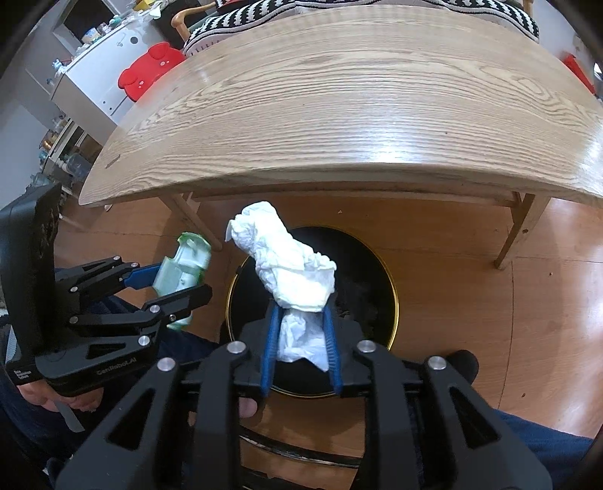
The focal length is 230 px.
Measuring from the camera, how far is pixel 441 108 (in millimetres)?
127

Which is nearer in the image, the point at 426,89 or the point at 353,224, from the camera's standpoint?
the point at 426,89

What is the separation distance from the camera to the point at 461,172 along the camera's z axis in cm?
11.1

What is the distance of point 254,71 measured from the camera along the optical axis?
0.229 m

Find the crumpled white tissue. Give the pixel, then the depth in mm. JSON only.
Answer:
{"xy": [290, 264], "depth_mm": 113}

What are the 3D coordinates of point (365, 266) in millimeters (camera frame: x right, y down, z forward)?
(85, 26, 305)

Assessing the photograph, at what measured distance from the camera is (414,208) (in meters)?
0.554

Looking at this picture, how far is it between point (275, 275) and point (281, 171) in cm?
7.4

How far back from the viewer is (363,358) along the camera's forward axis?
7.2cm

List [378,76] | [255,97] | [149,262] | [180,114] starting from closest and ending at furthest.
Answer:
1. [378,76]
2. [255,97]
3. [180,114]
4. [149,262]

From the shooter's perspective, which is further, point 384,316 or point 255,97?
point 384,316

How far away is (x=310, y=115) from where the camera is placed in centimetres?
15.9

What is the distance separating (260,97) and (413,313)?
50.3 centimetres

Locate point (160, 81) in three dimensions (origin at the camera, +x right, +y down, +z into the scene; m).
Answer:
(-0.409, -0.476, 0.440)

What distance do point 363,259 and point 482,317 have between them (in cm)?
38.7

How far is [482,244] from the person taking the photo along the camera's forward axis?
0.459 meters

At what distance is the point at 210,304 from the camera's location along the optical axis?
642mm

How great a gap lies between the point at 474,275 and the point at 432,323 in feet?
0.525
